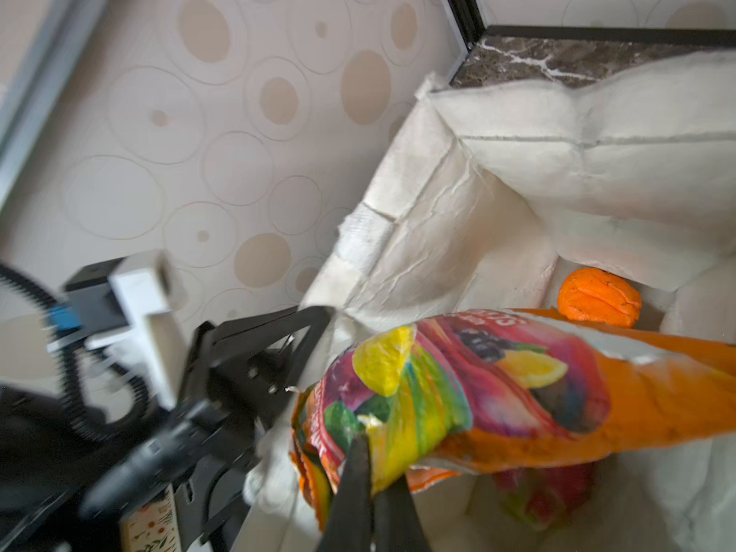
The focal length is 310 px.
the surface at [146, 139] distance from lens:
15.3in
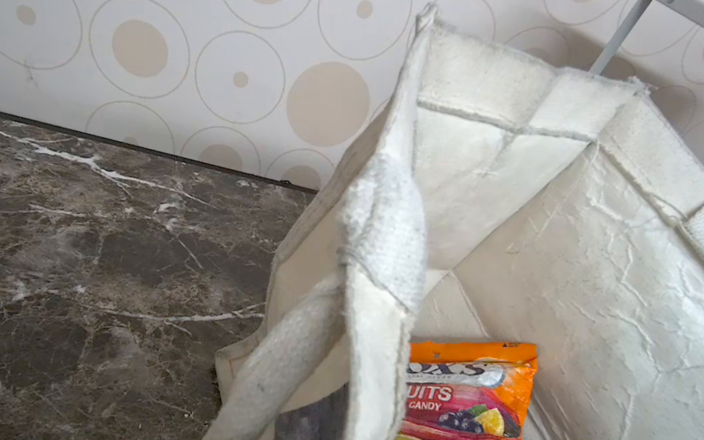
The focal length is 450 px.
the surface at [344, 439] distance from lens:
3.2in
